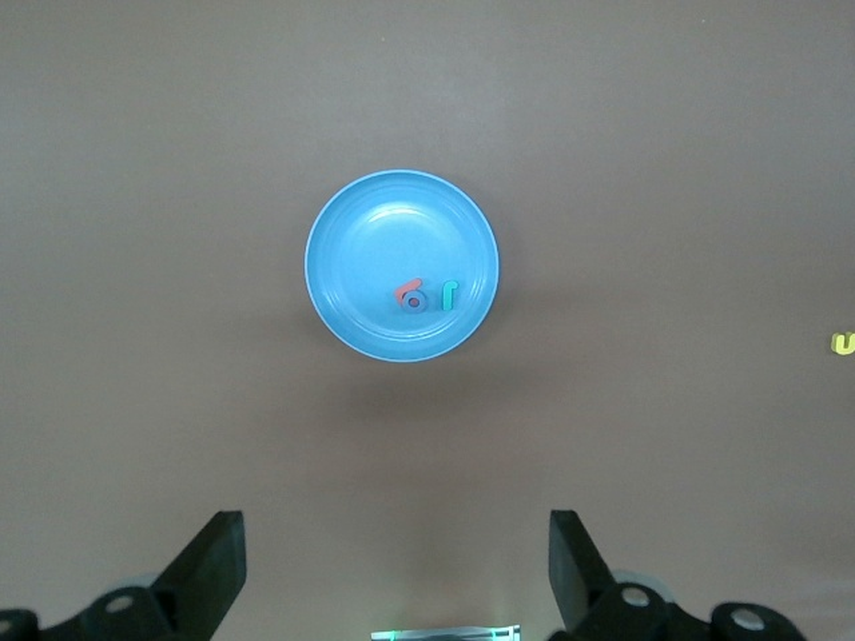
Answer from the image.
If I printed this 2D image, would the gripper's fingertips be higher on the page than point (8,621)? yes
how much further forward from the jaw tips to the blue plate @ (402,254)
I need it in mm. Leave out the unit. 386
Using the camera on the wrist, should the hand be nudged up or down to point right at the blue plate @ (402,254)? up
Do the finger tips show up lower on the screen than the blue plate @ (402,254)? yes
